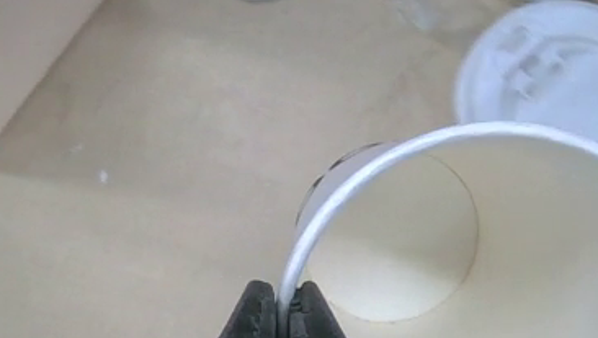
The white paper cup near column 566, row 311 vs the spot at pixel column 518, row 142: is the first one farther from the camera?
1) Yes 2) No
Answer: 1) Yes
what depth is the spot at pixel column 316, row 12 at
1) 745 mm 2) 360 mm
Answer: 2) 360 mm
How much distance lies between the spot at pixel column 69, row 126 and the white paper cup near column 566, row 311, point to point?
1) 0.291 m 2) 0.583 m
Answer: 1) 0.291 m
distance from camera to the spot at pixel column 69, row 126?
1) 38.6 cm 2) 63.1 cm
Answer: 1) 38.6 cm
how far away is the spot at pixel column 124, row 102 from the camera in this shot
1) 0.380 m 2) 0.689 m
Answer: 1) 0.380 m
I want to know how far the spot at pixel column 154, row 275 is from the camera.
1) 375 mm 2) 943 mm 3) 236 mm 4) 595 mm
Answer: 1) 375 mm
